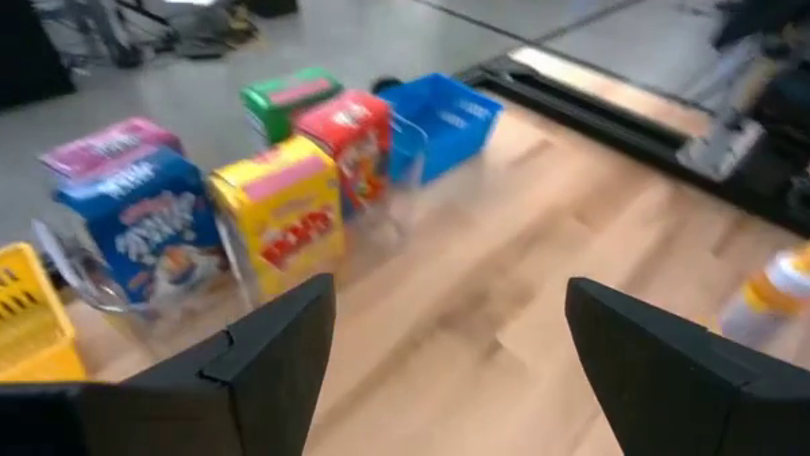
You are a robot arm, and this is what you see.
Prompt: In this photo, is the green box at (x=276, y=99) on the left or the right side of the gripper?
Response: Left

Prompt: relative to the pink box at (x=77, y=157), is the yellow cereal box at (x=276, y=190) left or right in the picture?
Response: Right

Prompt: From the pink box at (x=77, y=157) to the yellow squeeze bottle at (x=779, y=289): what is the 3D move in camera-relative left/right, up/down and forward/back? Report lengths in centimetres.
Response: Right: 46.2 centimetres, down: 8.7 centimetres, forward: 0.6 centimetres

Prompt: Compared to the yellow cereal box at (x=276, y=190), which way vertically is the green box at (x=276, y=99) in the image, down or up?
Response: Up

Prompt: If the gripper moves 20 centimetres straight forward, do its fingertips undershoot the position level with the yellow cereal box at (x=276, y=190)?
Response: Nope

